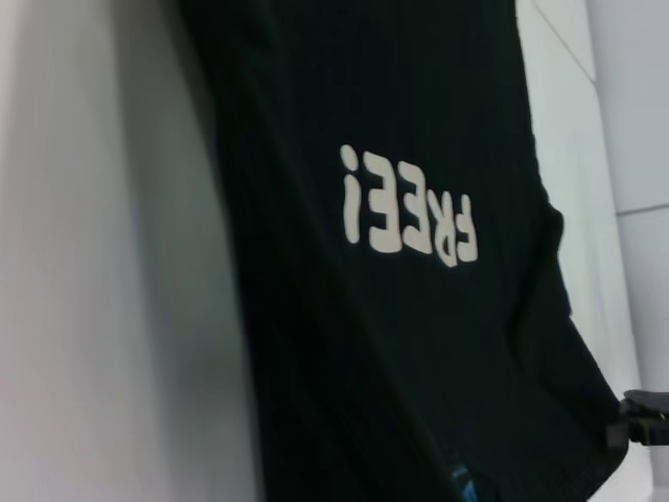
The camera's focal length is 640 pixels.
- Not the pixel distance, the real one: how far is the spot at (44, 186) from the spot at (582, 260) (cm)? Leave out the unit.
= 65.5
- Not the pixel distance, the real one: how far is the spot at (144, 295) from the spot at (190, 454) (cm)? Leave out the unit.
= 5.4
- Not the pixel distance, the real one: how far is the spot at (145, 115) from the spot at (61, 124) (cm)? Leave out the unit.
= 3.3
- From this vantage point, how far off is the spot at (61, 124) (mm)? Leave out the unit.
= 189
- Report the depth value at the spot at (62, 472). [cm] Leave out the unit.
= 17.2
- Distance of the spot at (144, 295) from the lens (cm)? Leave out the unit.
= 20.3
